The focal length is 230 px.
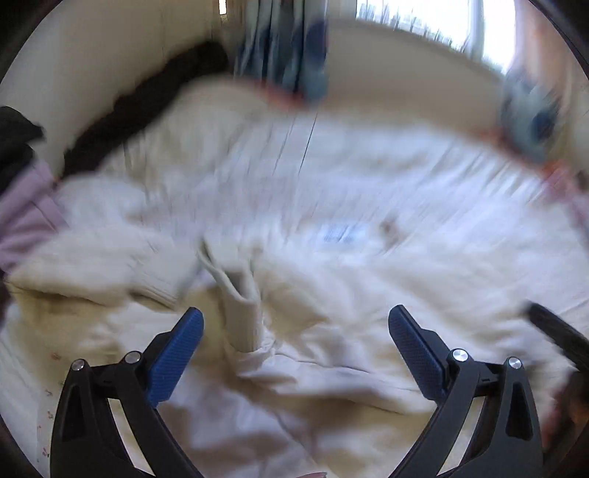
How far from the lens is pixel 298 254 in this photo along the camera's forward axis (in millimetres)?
274

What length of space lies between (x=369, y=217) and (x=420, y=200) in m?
0.136

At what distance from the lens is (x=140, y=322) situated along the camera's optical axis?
0.456 feet

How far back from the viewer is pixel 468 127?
0.709 meters

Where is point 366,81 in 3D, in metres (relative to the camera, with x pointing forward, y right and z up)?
(0.670, 0.272, 0.632)

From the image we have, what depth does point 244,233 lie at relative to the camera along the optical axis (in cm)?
33.4

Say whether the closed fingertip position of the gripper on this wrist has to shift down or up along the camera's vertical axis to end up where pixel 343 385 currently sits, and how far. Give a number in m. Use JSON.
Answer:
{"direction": "down", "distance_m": 0.070}

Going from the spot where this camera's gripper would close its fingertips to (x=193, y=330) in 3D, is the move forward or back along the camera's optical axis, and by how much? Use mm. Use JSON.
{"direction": "back", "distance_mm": 32}

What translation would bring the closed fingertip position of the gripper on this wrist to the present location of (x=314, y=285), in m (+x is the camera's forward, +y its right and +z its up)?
(0.095, 0.019, -0.005)

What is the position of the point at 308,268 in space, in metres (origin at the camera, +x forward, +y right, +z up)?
(0.248, 0.014, -0.024)

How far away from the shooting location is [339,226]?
1.134 ft

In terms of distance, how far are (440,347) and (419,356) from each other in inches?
0.41

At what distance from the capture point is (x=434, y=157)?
490 mm

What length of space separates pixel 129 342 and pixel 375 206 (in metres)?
0.409

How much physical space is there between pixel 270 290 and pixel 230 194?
0.256 meters

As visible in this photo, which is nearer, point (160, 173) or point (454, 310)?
point (454, 310)

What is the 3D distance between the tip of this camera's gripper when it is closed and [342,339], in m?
0.073

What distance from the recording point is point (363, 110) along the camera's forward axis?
0.657 metres

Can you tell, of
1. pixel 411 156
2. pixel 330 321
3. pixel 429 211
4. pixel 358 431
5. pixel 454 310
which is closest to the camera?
pixel 358 431

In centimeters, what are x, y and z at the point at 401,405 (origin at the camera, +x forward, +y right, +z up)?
(13.7, 8.7, -13.1)

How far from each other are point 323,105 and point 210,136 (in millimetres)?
447

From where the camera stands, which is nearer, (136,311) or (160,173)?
(136,311)

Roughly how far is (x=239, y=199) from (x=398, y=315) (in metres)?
0.352

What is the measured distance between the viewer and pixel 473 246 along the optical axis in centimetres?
31.0

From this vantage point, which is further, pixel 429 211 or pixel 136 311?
pixel 429 211

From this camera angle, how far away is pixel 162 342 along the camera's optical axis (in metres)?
0.077

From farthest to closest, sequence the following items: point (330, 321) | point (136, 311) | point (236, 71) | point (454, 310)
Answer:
point (236, 71), point (454, 310), point (330, 321), point (136, 311)
